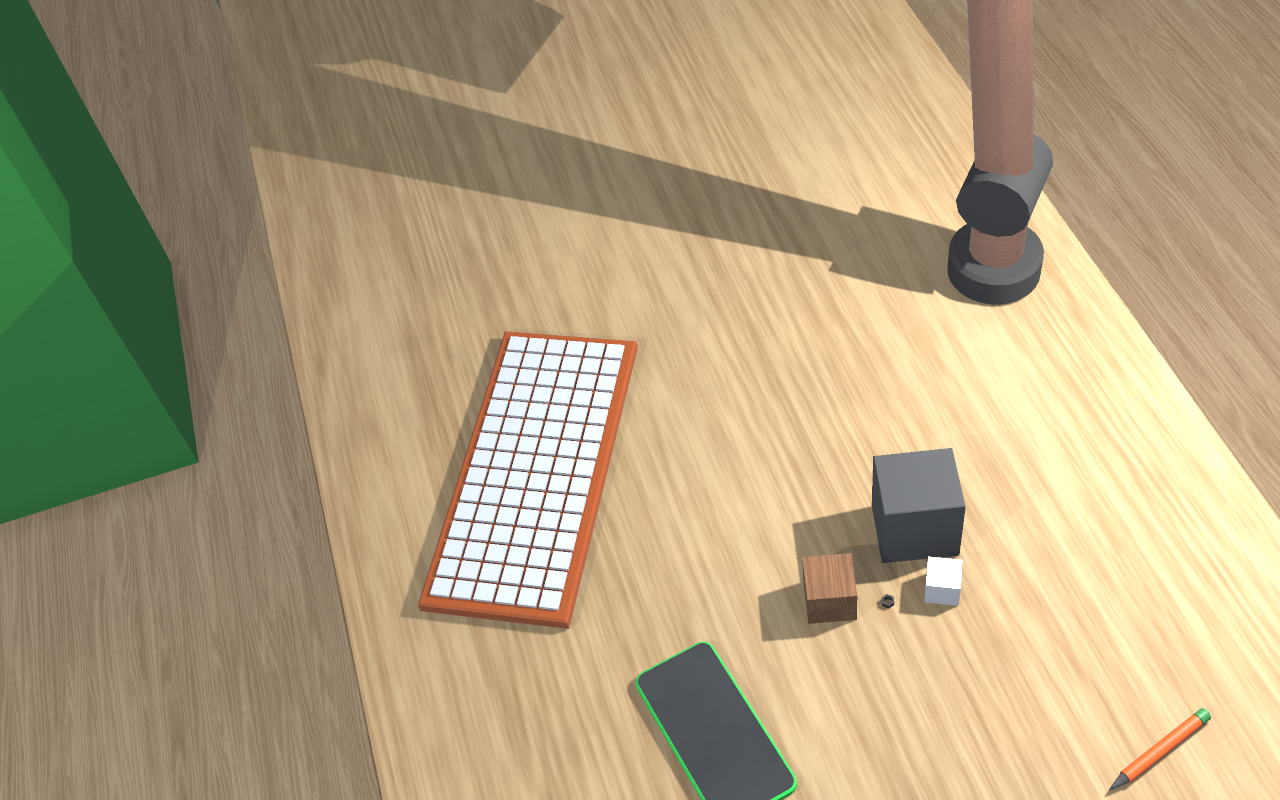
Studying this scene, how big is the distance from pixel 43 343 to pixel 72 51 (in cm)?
115.2

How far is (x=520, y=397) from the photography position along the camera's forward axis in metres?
1.309

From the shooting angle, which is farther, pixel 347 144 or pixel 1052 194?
pixel 1052 194

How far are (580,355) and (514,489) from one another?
6.19 inches

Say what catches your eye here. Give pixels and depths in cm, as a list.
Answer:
- block (917,505): 112.3 cm

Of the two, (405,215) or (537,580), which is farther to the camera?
(405,215)

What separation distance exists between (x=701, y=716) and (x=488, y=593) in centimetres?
20.9

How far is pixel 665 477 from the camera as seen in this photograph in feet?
4.127

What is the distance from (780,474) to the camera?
1.246 meters

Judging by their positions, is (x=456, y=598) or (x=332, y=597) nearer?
(x=456, y=598)

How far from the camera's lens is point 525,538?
1.215m

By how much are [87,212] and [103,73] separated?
927 mm

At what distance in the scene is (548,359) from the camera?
4.374 ft

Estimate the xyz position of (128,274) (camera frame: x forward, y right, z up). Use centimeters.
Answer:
(204.5, -73.6, 18.1)

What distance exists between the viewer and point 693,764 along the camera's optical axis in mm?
1084

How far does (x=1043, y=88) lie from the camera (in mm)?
2404

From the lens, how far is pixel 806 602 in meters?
1.149

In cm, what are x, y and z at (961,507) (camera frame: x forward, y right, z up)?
(111.9, 25.3, -8.5)
